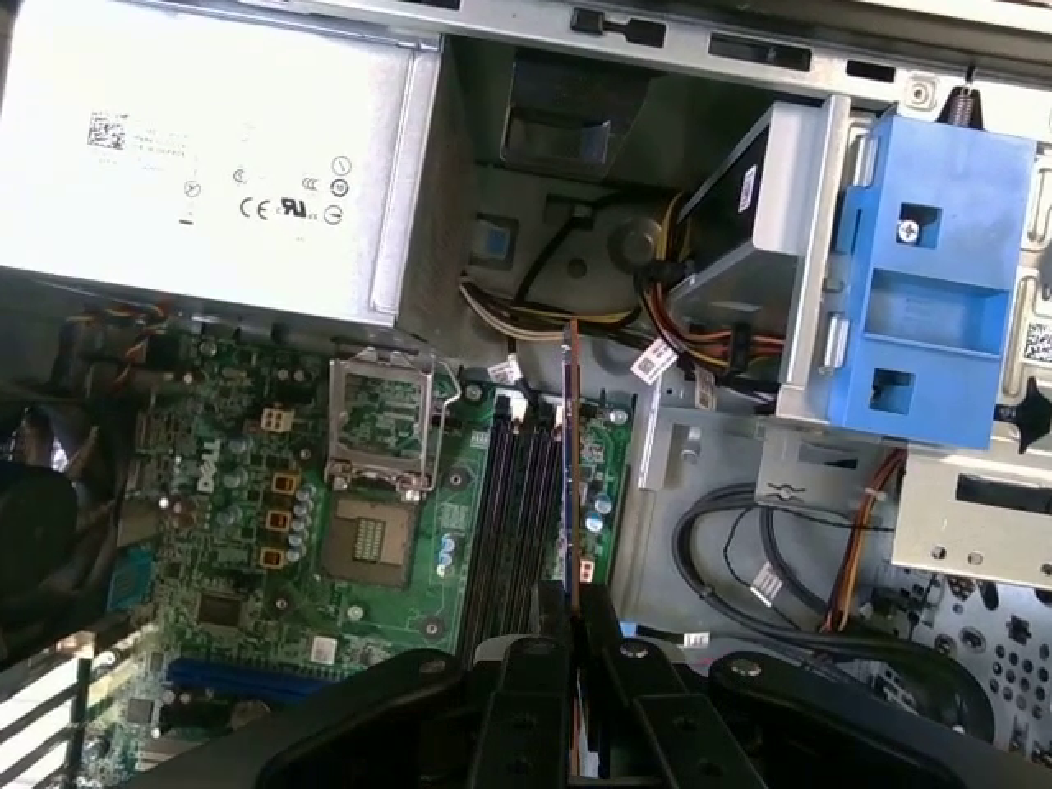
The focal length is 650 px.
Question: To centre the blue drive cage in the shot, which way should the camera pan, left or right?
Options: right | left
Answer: right

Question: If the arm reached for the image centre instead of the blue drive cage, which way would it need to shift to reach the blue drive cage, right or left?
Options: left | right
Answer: right

